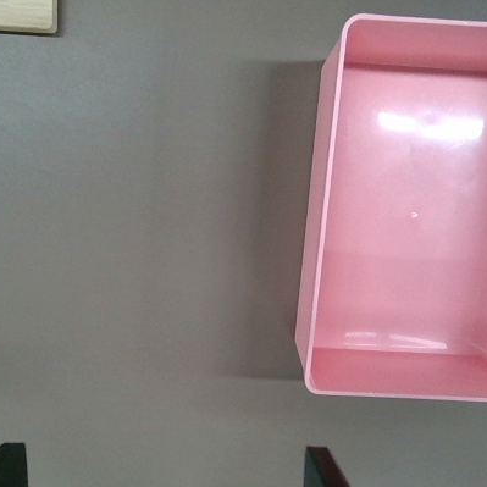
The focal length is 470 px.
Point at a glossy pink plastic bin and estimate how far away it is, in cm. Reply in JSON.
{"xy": [436, 208], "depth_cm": 50.0}
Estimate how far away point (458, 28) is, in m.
0.374
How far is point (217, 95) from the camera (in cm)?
47.8
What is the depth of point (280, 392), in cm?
54.5
